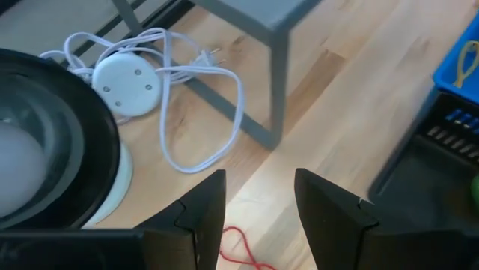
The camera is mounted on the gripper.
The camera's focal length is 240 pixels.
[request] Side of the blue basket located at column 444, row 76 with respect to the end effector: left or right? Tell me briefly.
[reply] It's right for the blue basket.
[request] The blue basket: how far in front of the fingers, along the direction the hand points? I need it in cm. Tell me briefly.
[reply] Still 10.6 cm.
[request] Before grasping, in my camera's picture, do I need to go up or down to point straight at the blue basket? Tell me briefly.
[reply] Move up in the image.
